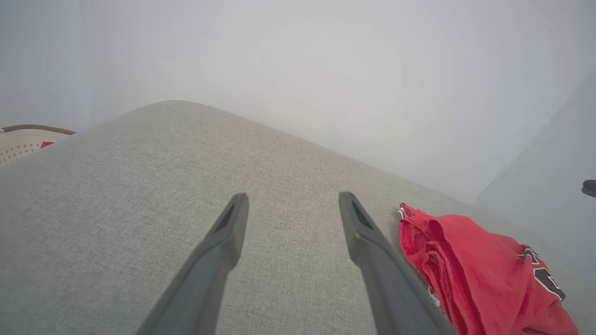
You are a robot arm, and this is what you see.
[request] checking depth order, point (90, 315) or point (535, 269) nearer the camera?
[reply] point (90, 315)
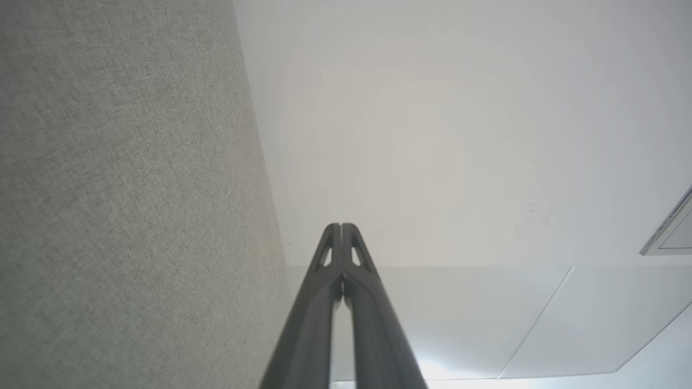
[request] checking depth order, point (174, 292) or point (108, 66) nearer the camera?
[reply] point (108, 66)
